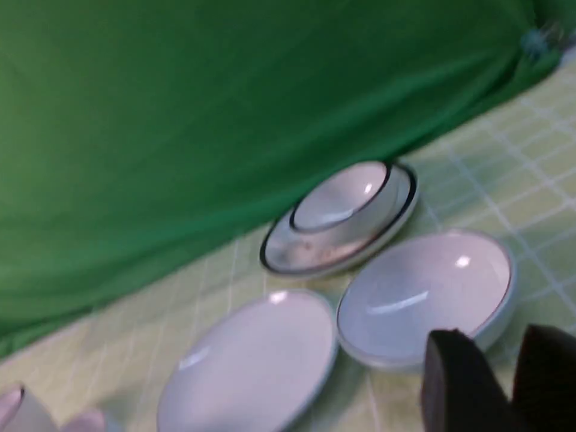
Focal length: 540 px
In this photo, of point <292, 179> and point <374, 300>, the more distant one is point <292, 179>.
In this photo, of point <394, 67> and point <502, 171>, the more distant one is point <394, 67>.
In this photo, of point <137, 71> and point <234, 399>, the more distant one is point <137, 71>.
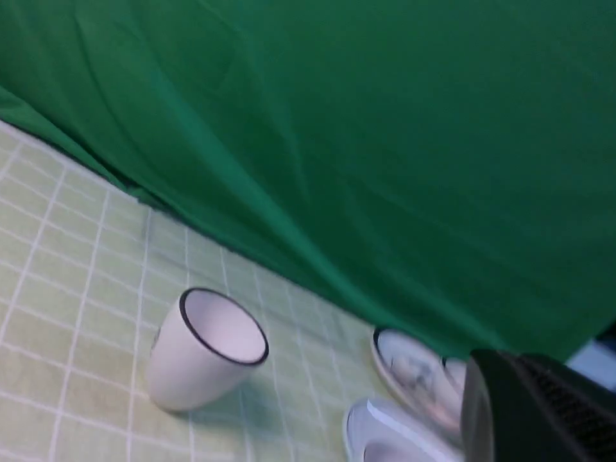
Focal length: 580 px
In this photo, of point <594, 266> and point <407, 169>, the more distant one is point <594, 266>.
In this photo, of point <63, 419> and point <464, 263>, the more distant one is point <464, 263>.
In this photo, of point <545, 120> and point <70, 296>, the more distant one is point <545, 120>.
